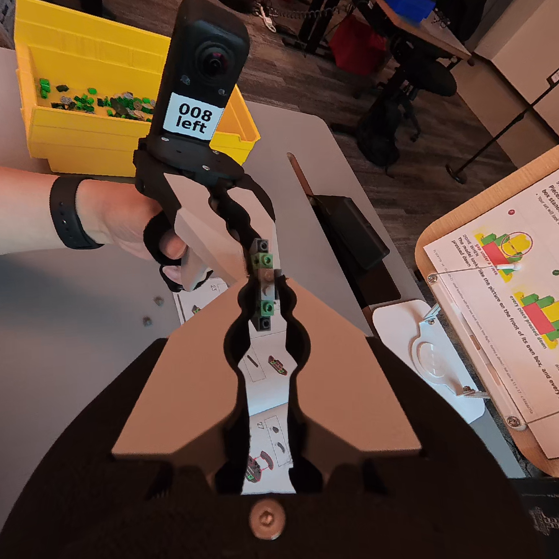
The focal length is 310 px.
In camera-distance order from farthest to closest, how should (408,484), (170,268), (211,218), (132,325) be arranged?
1. (132,325)
2. (170,268)
3. (211,218)
4. (408,484)

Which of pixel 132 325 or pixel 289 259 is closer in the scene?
pixel 132 325

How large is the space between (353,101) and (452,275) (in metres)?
2.881

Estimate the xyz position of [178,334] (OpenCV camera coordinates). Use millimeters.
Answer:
(-32, 18, 95)

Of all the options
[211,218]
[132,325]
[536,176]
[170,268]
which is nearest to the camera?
[211,218]

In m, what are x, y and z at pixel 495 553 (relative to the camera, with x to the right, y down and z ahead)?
(0.034, 0.044, 0.046)

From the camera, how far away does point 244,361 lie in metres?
0.386

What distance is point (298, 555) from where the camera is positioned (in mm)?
43

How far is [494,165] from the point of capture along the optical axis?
3624 millimetres

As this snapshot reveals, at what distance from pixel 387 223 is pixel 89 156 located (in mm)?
1930

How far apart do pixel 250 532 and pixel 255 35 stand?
10.803 ft

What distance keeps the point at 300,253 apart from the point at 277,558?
50.9 centimetres

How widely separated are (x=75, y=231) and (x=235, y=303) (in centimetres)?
23.9

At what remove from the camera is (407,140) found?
2909mm

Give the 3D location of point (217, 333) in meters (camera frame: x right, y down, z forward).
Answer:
(-0.020, 0.017, 0.096)

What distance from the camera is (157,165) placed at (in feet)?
0.674

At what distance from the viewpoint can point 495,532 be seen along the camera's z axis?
49mm

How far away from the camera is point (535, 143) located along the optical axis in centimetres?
503.2

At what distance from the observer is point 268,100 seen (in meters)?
2.221

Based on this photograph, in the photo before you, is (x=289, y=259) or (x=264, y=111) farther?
(x=264, y=111)

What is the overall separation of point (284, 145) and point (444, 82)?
257.0 centimetres

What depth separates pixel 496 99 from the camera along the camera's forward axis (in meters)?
5.269
